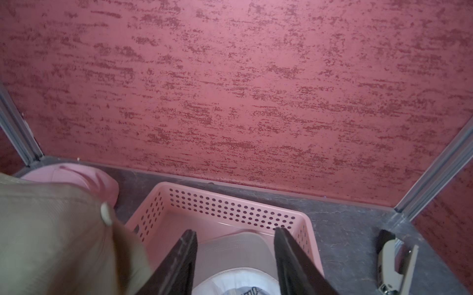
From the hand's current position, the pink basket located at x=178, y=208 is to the left.
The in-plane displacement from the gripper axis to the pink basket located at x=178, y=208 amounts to 13.9 cm to the left and 22.7 cm down.
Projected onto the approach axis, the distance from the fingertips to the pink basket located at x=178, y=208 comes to 23.7 cm.
